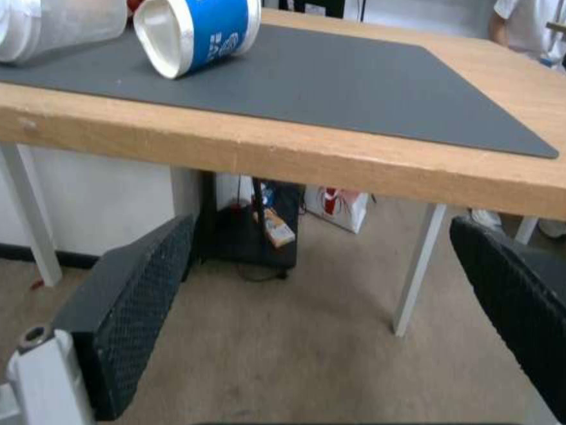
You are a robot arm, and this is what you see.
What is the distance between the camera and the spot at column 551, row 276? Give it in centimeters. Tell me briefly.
Estimated at 8 centimeters.
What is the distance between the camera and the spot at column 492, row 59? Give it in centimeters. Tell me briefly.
Estimated at 54 centimeters.
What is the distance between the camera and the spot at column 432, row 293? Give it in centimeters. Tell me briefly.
Estimated at 122 centimeters.
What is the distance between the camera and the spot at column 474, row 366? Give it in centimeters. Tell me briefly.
Estimated at 100 centimeters.
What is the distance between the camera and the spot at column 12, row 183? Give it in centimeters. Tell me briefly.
Estimated at 93 centimeters.
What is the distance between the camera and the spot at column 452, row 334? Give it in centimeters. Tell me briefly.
Estimated at 109 centimeters.
